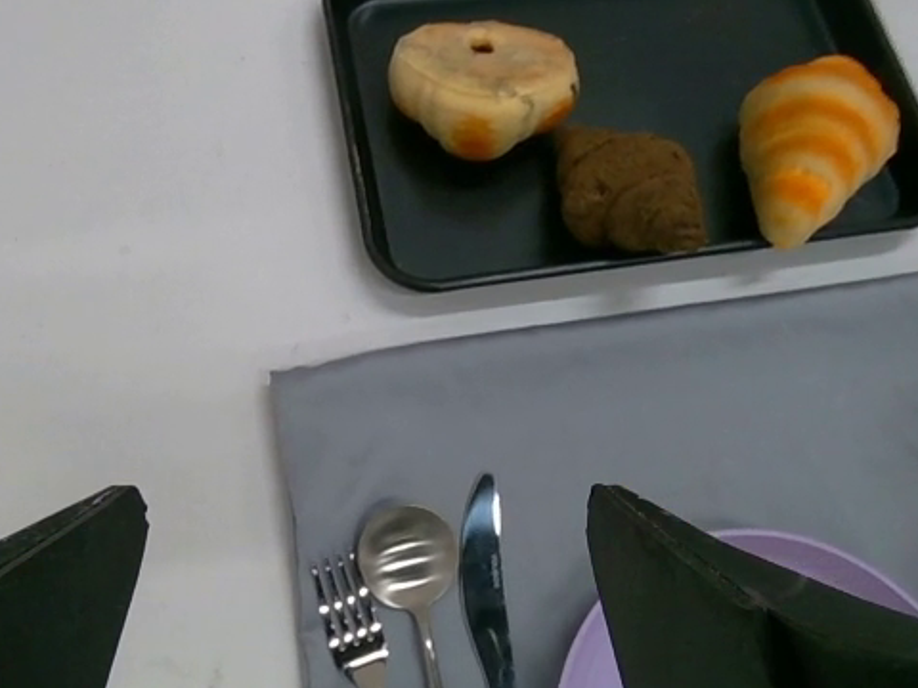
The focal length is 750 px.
Query: Looking at a transparency of this image from its reverse side, is the brown pastry at pixel (628, 188) to the left or right?
Result: left
Query: If the arm carries something sideways from the fork at pixel (343, 601) to the bread at pixel (488, 85), which direction does it move across the picture, left or right?
Result: right
Query: To look directly at the orange croissant at pixel (819, 123), should a person facing the camera head-on turn right or left?
Result: left
Query: If this photo were rotated 180 degrees, which side of the brown pastry at pixel (628, 188) would the bread at pixel (488, 85) be on: left or right?
Result: right
Query: Would a leftward swipe starting at the orange croissant at pixel (819, 123), as seen by the camera, head toward the fork at pixel (343, 601)?
Result: yes
